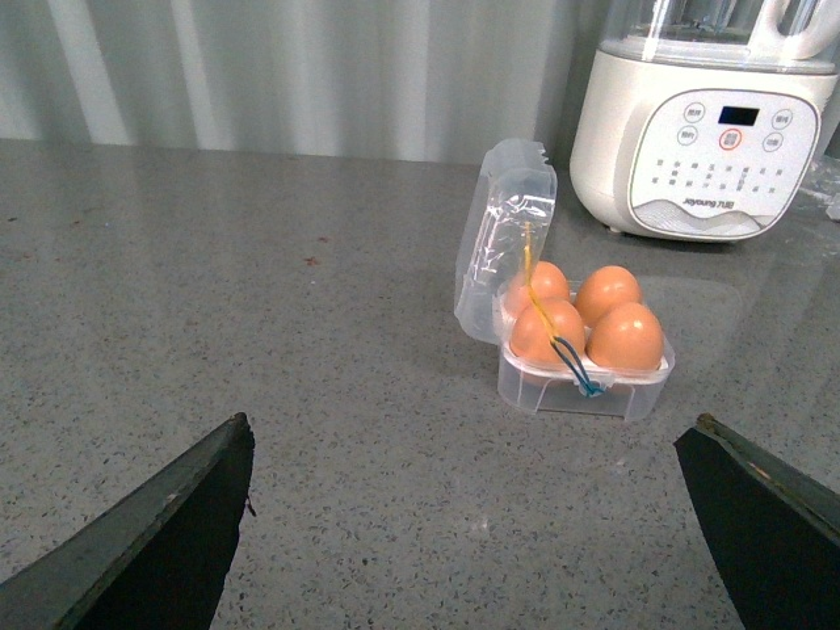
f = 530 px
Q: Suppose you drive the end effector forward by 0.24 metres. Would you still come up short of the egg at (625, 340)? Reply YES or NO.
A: NO
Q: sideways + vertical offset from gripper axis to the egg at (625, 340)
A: 0.107 metres right; 0.085 metres down
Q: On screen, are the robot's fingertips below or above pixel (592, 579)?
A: above
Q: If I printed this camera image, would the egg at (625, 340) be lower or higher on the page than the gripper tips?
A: higher
